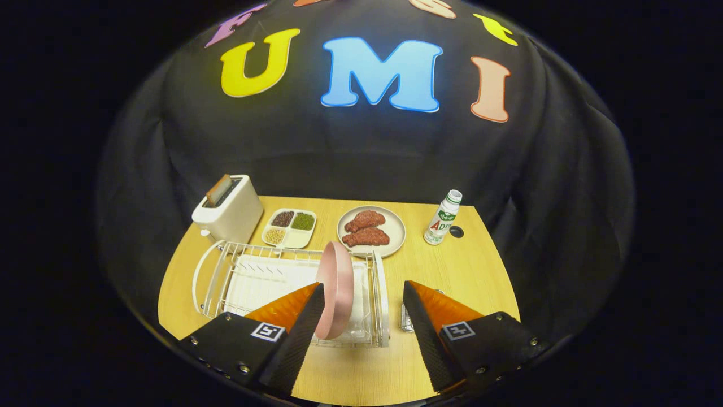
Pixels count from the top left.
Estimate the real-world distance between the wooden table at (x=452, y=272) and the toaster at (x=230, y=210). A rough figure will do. 64 cm
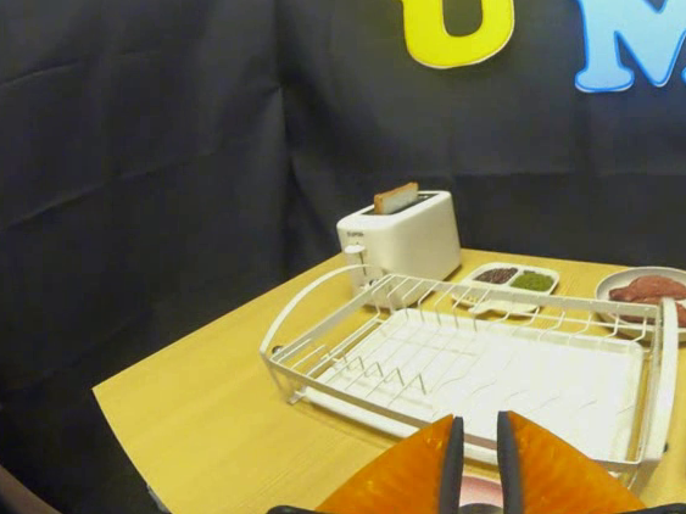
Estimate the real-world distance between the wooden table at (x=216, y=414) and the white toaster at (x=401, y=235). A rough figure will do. 41 cm
